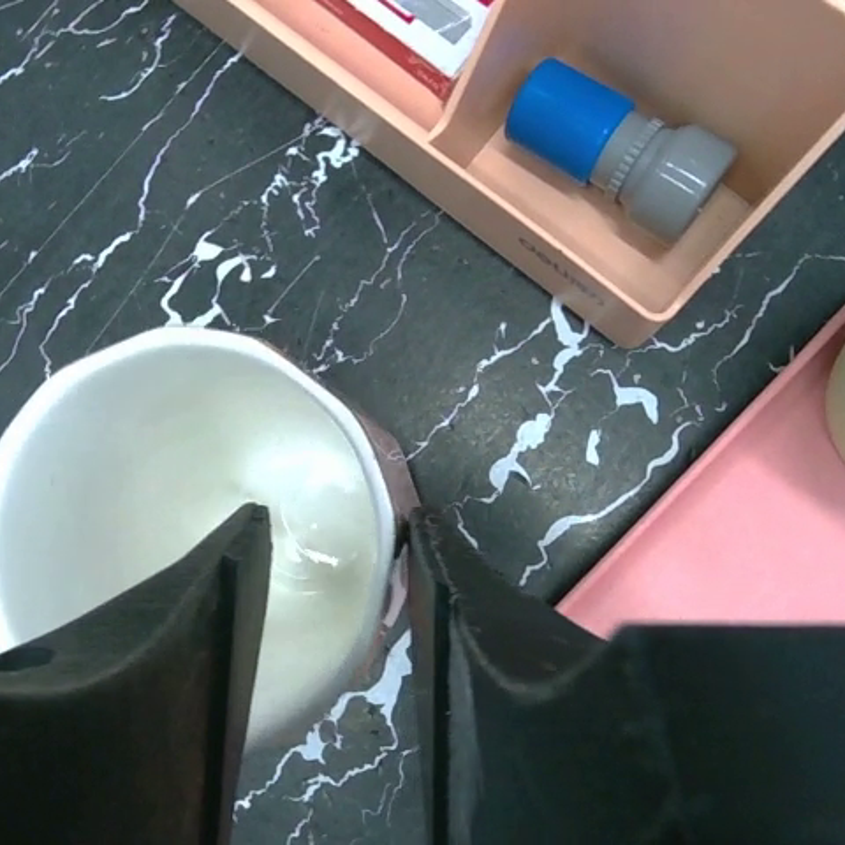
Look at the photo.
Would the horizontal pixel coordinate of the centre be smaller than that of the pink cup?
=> no
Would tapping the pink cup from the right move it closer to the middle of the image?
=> no
